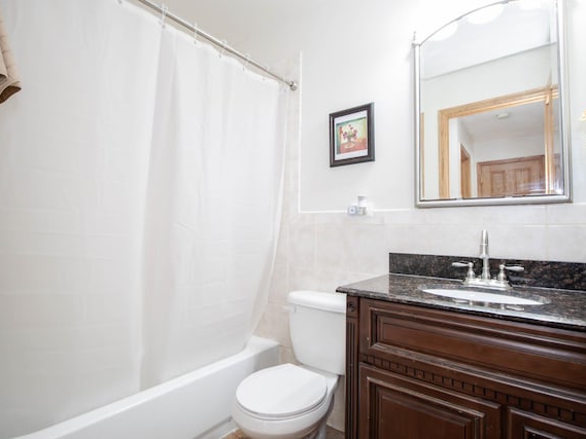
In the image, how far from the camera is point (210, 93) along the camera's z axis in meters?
1.53

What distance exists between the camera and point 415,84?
1.51 metres

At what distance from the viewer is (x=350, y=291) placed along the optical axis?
1.11 m

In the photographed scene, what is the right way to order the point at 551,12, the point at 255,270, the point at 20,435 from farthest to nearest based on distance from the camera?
the point at 255,270 → the point at 551,12 → the point at 20,435

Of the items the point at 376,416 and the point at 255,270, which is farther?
the point at 255,270

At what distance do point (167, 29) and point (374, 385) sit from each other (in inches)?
64.5

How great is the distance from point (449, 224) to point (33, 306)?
1634mm

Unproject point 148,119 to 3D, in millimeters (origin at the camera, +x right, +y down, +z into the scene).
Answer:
(-590, -409, 1265)

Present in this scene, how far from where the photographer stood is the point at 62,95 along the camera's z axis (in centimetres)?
104

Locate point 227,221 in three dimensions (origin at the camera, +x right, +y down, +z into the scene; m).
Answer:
(-0.34, 0.01, 1.61)

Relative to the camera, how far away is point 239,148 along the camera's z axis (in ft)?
5.50

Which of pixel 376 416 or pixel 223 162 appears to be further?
pixel 223 162

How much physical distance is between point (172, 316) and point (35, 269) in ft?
1.83

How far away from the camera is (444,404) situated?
91 centimetres

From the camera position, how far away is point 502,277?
4.02 ft

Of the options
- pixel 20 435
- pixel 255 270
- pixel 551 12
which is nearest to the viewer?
pixel 20 435

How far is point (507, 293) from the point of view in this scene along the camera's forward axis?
1138 mm

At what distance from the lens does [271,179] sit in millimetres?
1883

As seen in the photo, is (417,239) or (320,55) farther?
(320,55)

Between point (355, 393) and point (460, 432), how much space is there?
0.33 metres

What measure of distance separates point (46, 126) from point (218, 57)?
872 mm

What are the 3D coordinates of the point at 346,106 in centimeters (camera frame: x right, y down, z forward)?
(31, -65, 176)

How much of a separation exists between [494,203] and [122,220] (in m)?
1.52
